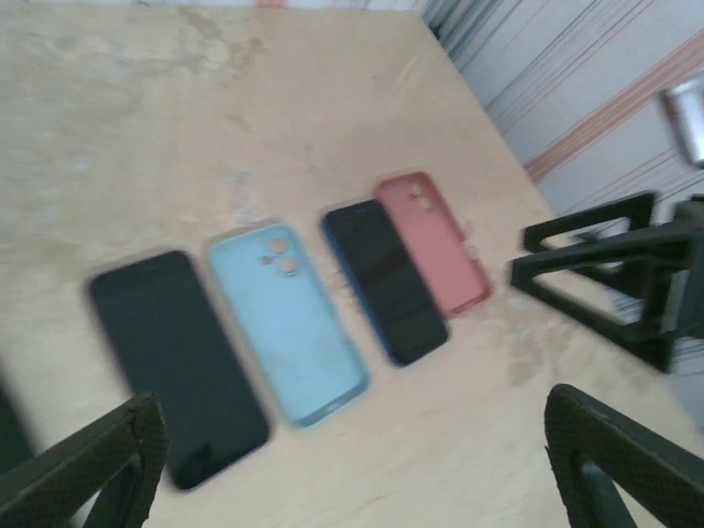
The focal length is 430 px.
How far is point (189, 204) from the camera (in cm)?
33.1
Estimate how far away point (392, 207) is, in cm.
42.4
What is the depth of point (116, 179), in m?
0.31
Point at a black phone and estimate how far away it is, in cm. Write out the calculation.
Pixel: (176, 363)
Endpoints: (132, 264), (227, 466)
Apparent size = √((227 - 132)² + (466 - 264)²) = 223 px
Actual size ≈ 14.4 cm
Distance from the camera = focal length · actual size / apparent size = 430 · 14.4 / 223 = 27.8 cm
